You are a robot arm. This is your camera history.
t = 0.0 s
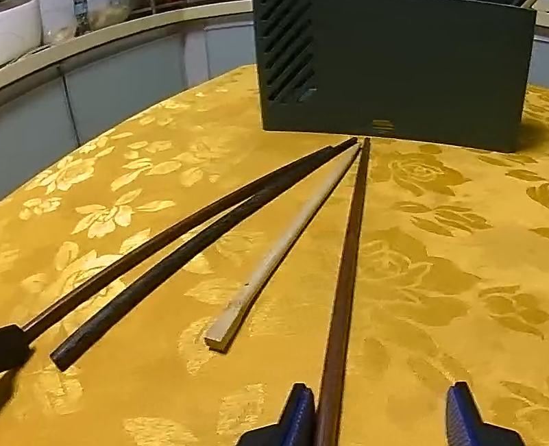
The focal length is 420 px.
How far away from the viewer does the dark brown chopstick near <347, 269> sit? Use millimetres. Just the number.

179

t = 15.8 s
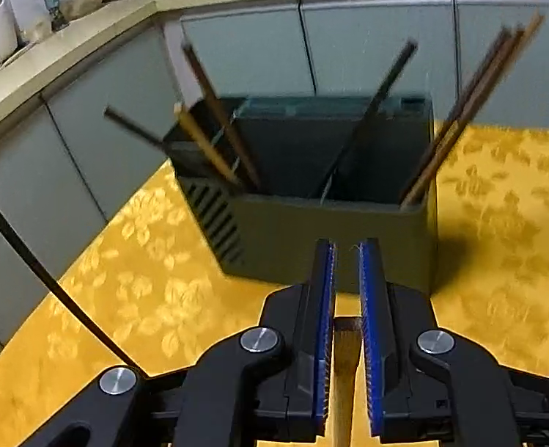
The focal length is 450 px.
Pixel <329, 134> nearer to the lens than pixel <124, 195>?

Yep

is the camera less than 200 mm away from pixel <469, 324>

Nope

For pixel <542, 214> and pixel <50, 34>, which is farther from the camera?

pixel <50, 34>

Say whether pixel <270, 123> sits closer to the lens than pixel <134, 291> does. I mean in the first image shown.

Nope

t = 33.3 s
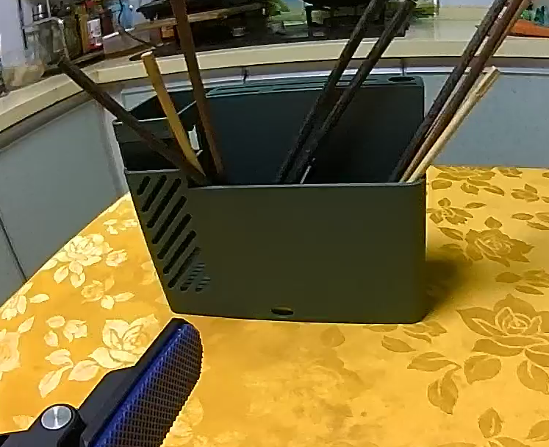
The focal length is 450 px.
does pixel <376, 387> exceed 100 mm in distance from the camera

Yep

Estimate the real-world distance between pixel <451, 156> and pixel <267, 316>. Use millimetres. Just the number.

767

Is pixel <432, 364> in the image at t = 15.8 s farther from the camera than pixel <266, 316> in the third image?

Nope

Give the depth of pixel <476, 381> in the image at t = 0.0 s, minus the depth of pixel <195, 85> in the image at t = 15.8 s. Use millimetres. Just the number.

-1153

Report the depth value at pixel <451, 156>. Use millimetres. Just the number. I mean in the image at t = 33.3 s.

957

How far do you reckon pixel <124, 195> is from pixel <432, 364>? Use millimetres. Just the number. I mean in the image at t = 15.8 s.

1178

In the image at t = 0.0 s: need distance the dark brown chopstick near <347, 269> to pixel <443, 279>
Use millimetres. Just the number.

42

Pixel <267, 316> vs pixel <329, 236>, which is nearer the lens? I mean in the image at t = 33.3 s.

pixel <329, 236>

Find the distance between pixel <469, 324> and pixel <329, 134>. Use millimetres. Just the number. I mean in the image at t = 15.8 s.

193

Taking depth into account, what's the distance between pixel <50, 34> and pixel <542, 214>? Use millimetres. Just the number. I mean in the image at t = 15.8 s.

1320

